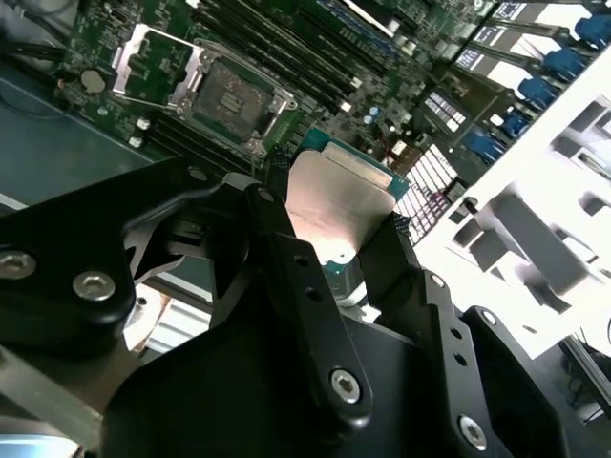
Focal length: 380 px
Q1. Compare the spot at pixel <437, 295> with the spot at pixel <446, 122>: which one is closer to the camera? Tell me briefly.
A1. The spot at pixel <437, 295>.

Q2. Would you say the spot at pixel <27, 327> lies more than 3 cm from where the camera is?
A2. yes

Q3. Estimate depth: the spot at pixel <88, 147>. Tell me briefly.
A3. 33.4 cm.

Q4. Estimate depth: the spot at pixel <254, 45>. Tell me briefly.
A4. 32.1 cm, roughly.

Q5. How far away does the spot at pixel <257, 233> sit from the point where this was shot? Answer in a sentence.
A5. It's about 9.3 cm away.

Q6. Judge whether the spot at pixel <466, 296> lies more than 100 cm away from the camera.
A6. no

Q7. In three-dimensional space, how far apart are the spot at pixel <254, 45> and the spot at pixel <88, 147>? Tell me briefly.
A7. 17.2 cm

